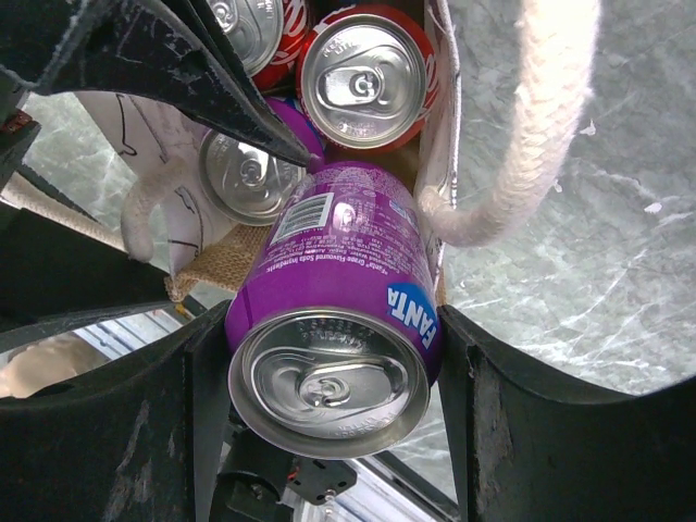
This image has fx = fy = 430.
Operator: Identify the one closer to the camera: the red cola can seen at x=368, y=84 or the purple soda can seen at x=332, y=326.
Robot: the purple soda can
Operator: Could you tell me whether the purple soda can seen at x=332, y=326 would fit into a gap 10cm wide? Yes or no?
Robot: yes
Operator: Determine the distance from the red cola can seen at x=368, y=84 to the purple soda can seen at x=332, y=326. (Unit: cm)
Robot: 11.8cm
